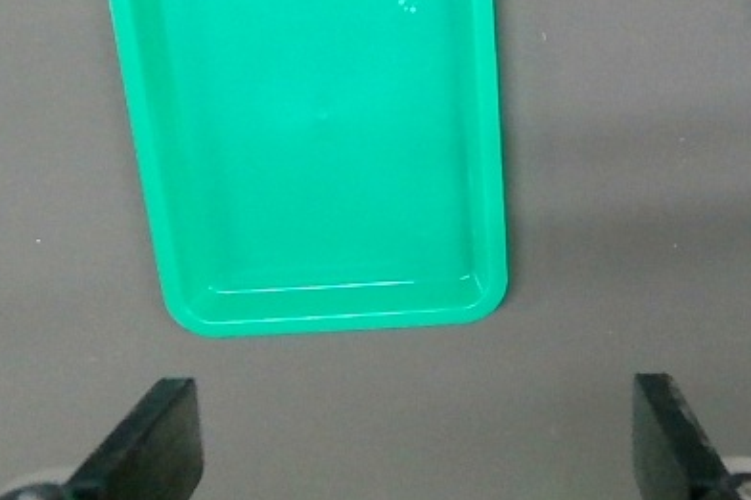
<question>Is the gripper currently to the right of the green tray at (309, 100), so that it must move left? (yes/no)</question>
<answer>yes</answer>
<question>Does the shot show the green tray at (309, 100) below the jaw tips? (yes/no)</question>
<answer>No.</answer>
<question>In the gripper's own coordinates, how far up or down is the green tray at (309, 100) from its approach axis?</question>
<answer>You'd move 6.0 cm up.</answer>
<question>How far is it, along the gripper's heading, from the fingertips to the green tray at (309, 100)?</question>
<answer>Roughly 39.7 cm ahead of the tips.</answer>
